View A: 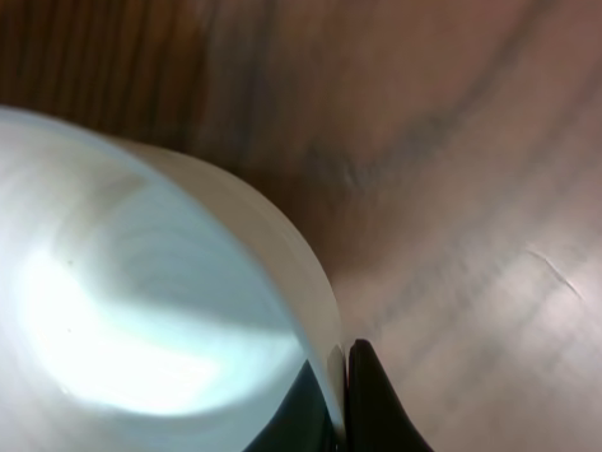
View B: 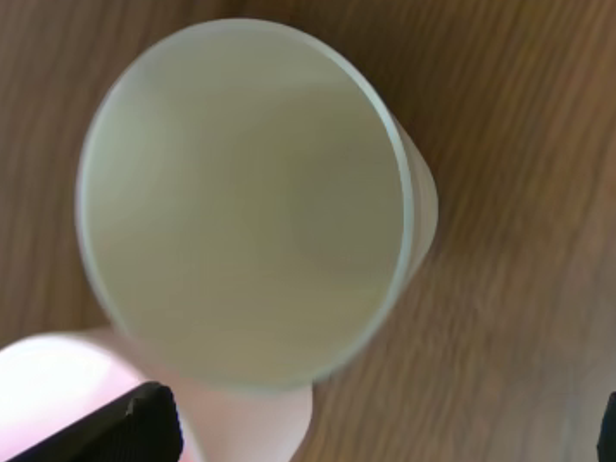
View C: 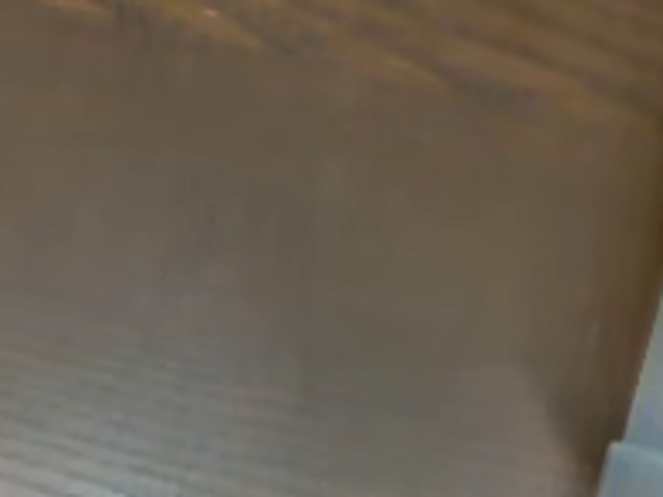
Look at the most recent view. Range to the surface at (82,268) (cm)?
Approximately 43cm
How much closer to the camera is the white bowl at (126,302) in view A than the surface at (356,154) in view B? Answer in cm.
6cm
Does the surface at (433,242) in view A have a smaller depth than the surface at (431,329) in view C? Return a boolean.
True
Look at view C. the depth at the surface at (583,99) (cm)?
Approximately 44cm
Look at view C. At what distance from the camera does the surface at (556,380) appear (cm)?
Approximately 44cm
